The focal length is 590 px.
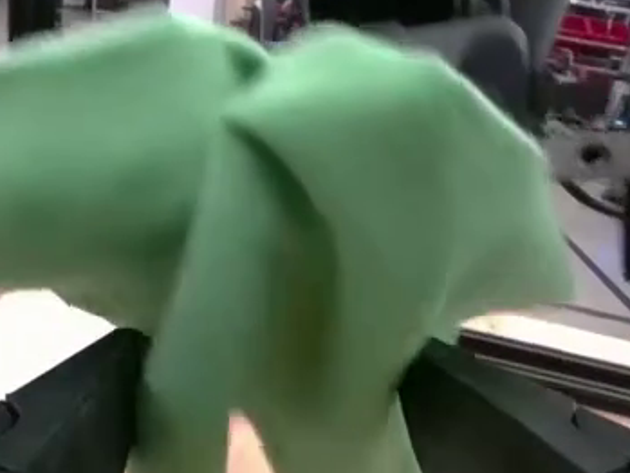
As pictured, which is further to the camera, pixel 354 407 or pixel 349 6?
pixel 349 6

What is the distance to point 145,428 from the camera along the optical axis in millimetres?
95

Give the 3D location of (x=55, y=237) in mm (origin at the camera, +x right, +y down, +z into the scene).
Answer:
(-40, 0, 85)

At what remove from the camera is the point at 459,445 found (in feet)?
0.28

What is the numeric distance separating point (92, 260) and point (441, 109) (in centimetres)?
5.6

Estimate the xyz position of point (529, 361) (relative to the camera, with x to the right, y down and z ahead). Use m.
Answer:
(0.226, 0.135, 0.673)

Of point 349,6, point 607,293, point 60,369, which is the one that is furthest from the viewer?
point 607,293

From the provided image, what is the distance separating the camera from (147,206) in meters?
0.09

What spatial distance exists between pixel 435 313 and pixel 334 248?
0.02m

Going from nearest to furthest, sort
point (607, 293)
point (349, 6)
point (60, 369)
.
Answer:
1. point (60, 369)
2. point (349, 6)
3. point (607, 293)

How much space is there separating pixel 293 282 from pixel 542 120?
90 millimetres

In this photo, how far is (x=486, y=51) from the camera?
14.0 cm

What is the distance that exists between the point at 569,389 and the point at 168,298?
63.3 centimetres

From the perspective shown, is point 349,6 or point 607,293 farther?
point 607,293

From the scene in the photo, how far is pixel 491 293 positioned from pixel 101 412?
65mm

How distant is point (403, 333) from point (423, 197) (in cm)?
2.2

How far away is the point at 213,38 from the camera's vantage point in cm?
9.2

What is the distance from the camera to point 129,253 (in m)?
0.09

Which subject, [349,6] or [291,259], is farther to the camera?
[349,6]

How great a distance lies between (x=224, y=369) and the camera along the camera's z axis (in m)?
0.09

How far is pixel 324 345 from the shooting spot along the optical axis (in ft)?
0.32

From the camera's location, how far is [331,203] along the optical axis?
8.6cm

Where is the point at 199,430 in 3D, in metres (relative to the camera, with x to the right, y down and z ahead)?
(-0.019, 0.031, 0.092)
